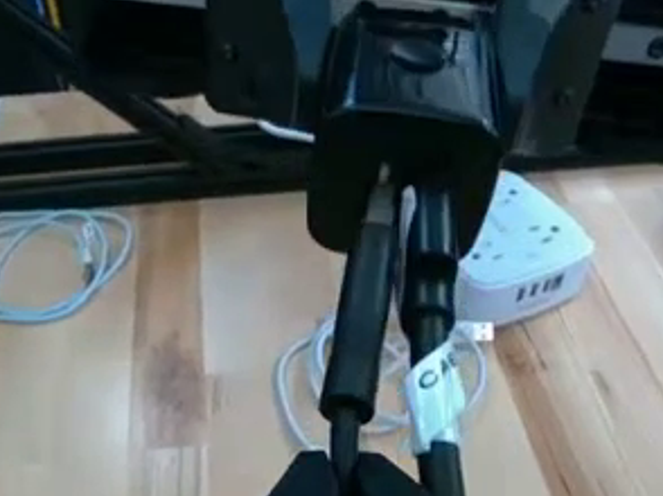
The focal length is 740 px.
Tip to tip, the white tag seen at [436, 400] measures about 13 mm.
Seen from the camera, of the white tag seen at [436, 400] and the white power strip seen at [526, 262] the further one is the white power strip.
